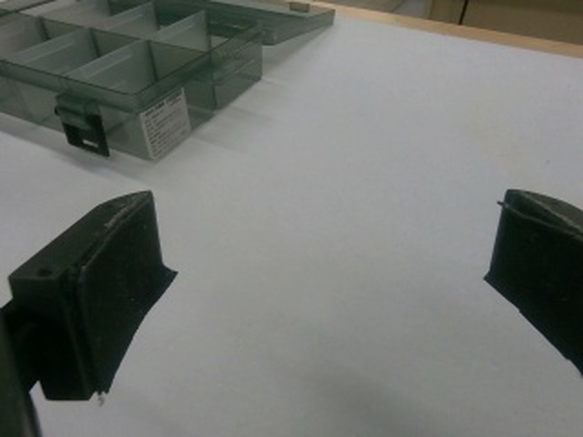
1. what depth is the surface at (390,244) at
18 centimetres
2. what depth is the surface at (121,237) at
8 centimetres
3. what depth is the little white label at (166,122) at
22 centimetres
4. what depth is the surface at (68,264) at
7 centimetres
5. what depth is the surface at (410,381) at
13 centimetres
